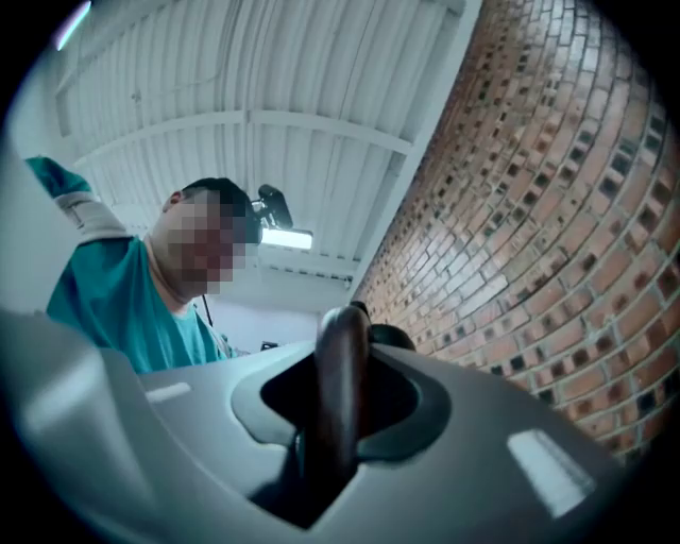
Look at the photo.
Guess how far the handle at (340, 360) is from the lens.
It's about 8.0 cm away.
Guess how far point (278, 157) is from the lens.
It's about 128.0 cm away.
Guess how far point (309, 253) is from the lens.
It's about 220.8 cm away.
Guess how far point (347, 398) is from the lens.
It's about 6.9 cm away.
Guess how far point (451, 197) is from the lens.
It's about 64.8 cm away.
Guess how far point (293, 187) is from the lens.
It's about 151.2 cm away.
